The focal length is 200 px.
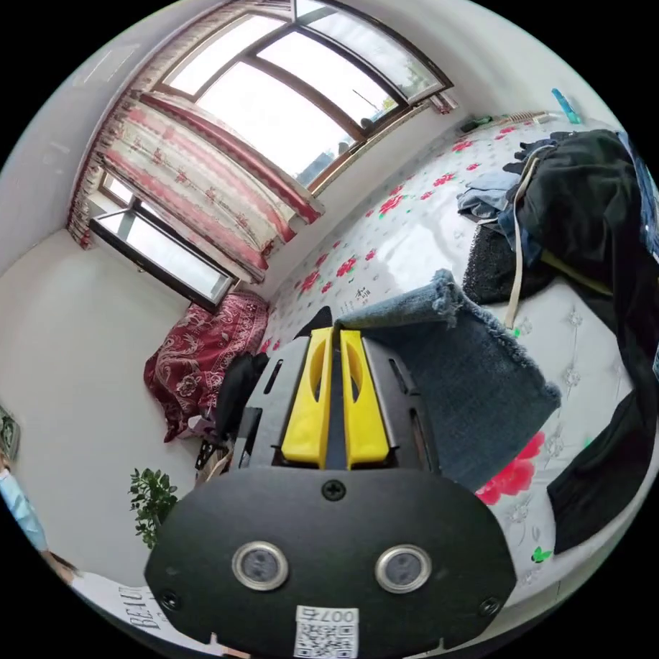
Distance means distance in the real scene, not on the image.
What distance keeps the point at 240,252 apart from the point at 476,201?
1684mm

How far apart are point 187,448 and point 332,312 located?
1515 millimetres

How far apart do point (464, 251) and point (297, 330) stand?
96.2cm

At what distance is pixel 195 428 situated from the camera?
1.104 metres

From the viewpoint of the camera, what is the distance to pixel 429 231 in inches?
30.40

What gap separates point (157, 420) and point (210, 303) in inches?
42.27

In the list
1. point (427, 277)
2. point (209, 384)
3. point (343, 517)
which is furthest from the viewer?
point (209, 384)

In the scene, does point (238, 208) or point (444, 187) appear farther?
point (238, 208)

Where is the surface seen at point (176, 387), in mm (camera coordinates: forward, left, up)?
(1115, 1053, -393)

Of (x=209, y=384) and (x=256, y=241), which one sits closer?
(x=209, y=384)

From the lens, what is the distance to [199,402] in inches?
45.62

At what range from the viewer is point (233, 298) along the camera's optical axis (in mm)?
1834

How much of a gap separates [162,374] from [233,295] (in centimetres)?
101.9

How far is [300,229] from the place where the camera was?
64.43 inches

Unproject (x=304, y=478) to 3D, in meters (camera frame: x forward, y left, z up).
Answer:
(0.046, 0.007, -0.041)

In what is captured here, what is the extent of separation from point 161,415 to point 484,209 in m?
2.301

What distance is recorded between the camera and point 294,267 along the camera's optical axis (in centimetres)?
188.2

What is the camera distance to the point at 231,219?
1457 millimetres

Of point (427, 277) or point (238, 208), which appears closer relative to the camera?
point (427, 277)

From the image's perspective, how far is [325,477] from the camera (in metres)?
0.046

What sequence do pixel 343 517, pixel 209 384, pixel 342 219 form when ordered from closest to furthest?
pixel 343 517, pixel 209 384, pixel 342 219

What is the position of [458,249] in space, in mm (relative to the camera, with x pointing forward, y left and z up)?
(592, -452, 283)

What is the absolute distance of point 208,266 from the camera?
6.347 ft
